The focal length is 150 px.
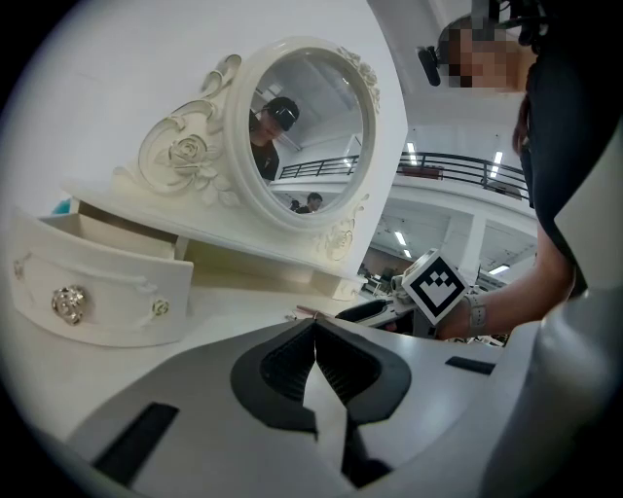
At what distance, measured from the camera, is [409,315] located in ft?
0.518

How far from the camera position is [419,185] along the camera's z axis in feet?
7.283

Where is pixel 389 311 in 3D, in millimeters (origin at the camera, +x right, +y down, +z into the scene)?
(104, 86, 178)

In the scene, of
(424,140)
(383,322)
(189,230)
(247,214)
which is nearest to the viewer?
(189,230)

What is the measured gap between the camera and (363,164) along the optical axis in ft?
1.717

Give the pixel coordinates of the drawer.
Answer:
(98, 293)

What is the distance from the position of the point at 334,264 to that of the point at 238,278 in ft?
1.192

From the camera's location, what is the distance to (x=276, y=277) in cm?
39.7

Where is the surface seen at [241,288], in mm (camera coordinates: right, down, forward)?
(-133, 75, 256)

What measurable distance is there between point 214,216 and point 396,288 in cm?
34.8

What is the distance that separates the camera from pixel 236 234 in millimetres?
295

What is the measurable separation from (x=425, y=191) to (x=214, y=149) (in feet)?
9.993

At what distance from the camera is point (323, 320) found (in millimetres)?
102

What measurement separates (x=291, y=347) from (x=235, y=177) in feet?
0.977

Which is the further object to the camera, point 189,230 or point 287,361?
point 189,230

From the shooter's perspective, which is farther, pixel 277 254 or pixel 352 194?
pixel 352 194

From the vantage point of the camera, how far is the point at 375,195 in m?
0.632

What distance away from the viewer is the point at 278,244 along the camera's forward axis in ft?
1.246
